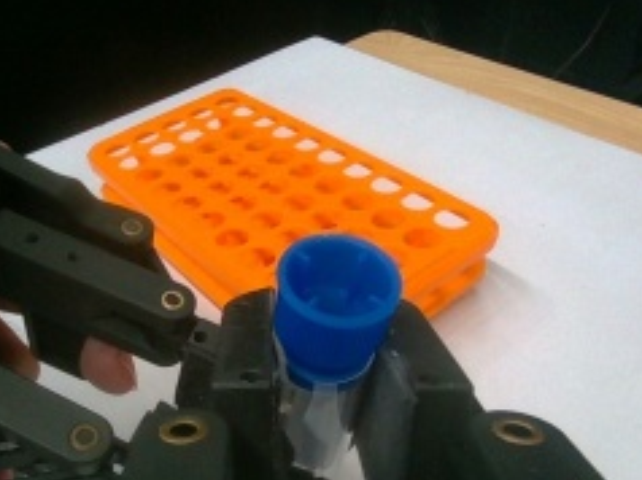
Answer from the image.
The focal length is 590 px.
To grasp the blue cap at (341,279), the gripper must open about 1.6 centimeters.
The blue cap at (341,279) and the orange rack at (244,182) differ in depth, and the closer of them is the blue cap.
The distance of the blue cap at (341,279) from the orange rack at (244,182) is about 26.3 centimeters.
